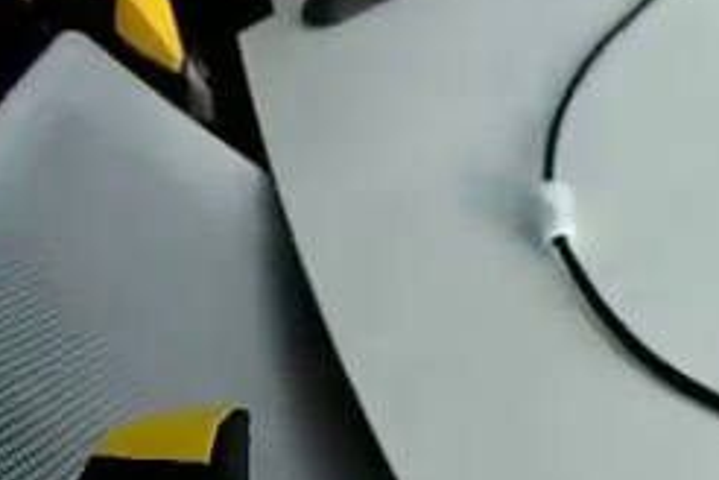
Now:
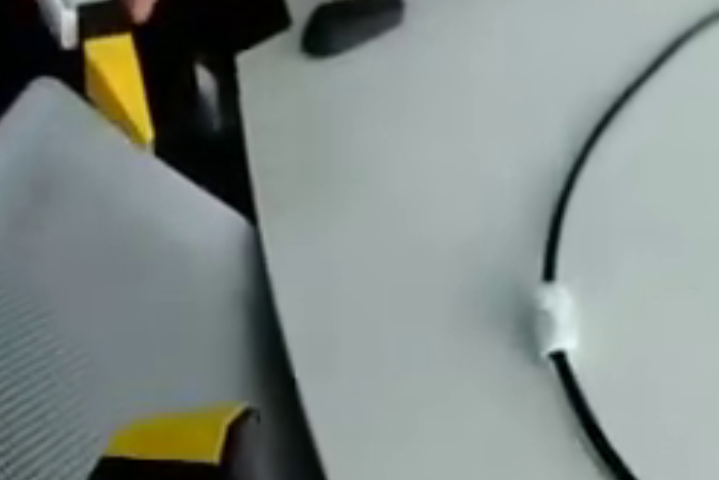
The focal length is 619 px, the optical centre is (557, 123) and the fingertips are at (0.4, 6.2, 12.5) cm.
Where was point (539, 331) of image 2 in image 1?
[541, 220]
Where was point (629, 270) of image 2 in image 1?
[623, 183]
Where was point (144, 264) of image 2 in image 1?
[165, 204]
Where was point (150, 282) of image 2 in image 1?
[171, 220]
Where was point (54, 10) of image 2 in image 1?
out of view
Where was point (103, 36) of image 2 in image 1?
out of view
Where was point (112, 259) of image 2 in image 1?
[135, 197]
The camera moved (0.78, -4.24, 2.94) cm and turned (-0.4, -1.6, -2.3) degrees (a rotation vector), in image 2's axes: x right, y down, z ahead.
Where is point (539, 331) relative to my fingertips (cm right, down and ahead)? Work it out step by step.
In image 1: (541, 220)
Lens distortion: small
Without the rotation = (541, 220) rotated by (0.4, 1.6, 2.3) degrees = (555, 215)
Disparity in y = 215 − 331 = -116 px
Pixels from centre = 215 − 123 = 92 px
Depth = (focal length × move down − pixels from centre × move ahead) / disparity = (619 × (-4.24) − 92 × 2.94) / (-116) = (-2624.56 − 270.48) / (-116) = -2895.04 / (-116) = 25.0 cm
Right of the camera ≈ -0.7 cm
Down from the camera ≈ 8.7 cm
From the fingertips = (right, down, depth) − fingertips = (-0.7, 8.7, 25.0) − (0.4, 6.2, 12.5) = (-1.1, 2.5, 12.5) cm
Would closing now pinch that exact spot? no
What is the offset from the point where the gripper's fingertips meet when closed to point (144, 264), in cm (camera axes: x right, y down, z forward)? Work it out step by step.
In image 1: (165, 204)
Lens distortion: too large to triangulate
Depth ≈ 27.1 cm
Right of the camera ≈ -22.0 cm
Down from the camera ≈ 7.6 cm
From the fingertips = (right, down, depth) − fingertips = (-22.0, 7.6, 27.1) − (0.4, 6.2, 12.5) = (-22.4, 1.4, 14.6) cm
Would closing now pinch that exact spot? no
